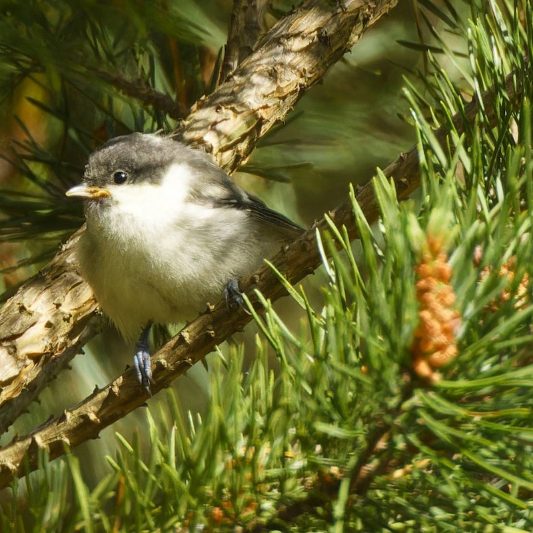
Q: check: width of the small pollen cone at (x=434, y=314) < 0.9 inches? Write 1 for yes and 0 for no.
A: 1
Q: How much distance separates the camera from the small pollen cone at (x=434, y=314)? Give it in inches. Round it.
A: roughly 12 inches
